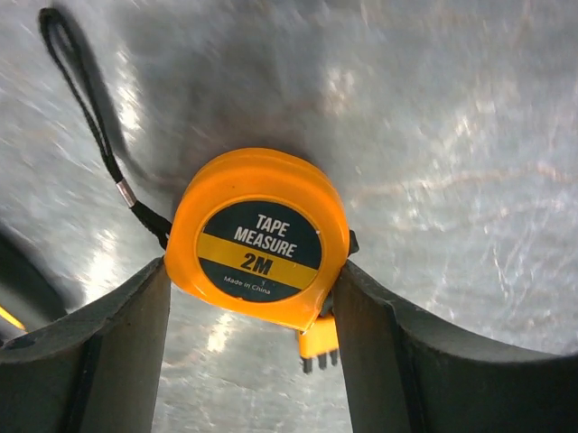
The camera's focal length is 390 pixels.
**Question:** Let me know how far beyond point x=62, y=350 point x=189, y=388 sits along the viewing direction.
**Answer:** 152 mm.

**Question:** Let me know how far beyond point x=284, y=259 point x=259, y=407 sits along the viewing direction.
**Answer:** 107 mm.

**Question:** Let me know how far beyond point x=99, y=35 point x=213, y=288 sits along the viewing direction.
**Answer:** 24 mm.

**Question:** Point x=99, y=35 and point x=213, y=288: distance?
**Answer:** It's about 84 mm.

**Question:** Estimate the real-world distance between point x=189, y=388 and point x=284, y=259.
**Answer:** Approximately 131 mm.

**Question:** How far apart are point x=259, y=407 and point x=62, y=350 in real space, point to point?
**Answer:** Around 197 mm, point to point.

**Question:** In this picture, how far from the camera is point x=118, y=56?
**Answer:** 110 mm, roughly.

